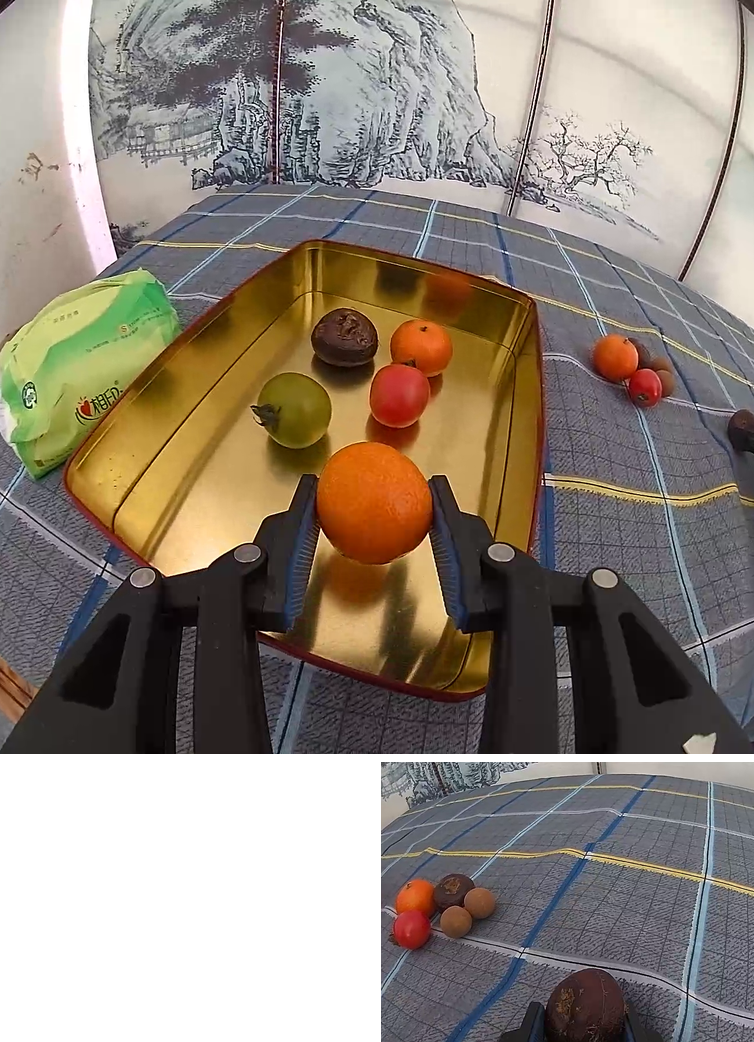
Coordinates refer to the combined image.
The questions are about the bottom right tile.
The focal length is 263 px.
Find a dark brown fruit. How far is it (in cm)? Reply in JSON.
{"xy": [585, 1020], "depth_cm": 10.1}
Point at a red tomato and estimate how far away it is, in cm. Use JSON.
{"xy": [411, 929], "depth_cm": 16.9}
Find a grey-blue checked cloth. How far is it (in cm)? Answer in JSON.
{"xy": [664, 907], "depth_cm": 17.4}
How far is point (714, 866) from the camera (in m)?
0.198
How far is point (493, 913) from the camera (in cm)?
19.4
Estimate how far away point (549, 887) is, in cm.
20.5
